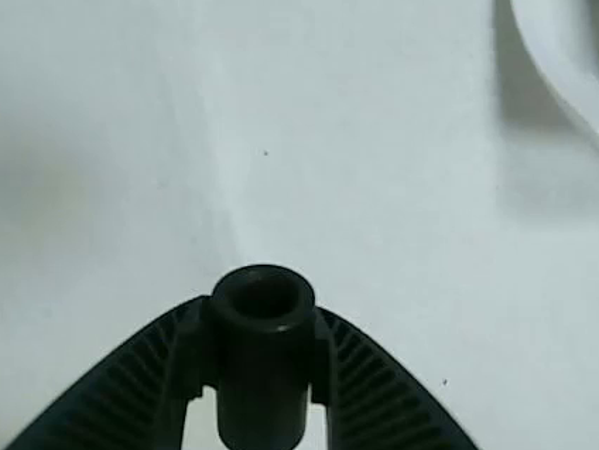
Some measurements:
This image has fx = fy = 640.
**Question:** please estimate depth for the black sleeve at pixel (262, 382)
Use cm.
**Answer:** 12.5 cm

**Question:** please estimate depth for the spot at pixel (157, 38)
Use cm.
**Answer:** 21.7 cm

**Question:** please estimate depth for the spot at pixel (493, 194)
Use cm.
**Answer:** 24.0 cm

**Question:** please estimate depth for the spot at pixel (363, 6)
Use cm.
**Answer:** 22.4 cm

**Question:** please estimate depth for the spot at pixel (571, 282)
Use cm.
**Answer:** 24.9 cm

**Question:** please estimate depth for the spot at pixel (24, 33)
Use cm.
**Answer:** 21.1 cm

